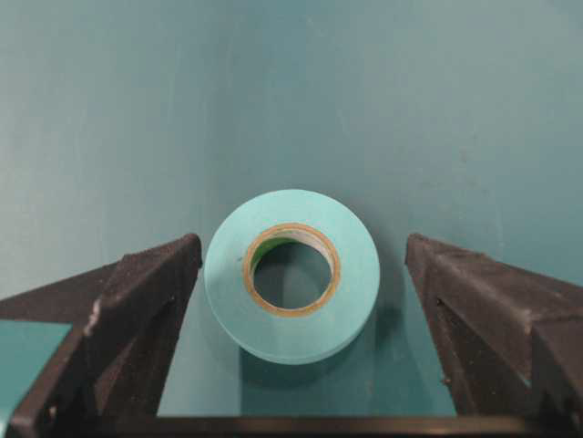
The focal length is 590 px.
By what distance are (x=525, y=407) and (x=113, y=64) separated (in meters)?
0.18

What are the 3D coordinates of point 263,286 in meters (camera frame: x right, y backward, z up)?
(-0.008, -0.191, -0.019)

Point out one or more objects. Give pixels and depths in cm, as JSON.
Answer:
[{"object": "teal desk", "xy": [364, 91], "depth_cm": 21.5}]

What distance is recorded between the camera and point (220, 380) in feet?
0.59

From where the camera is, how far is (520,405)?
115 millimetres

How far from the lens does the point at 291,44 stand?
22.4 cm

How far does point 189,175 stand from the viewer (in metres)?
0.21

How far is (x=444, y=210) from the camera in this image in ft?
0.65

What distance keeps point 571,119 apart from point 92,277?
0.566 ft

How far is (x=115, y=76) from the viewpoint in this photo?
223mm

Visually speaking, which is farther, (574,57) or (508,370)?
(574,57)

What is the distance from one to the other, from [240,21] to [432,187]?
0.324 feet

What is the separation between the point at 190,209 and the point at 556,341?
0.458ft

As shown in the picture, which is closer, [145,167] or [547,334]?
[547,334]

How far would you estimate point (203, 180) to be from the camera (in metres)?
0.20

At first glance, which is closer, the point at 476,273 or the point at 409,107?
the point at 476,273

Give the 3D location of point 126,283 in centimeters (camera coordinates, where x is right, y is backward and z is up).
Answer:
(-3.0, -11.0, -1.0)

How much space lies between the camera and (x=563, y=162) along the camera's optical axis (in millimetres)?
201
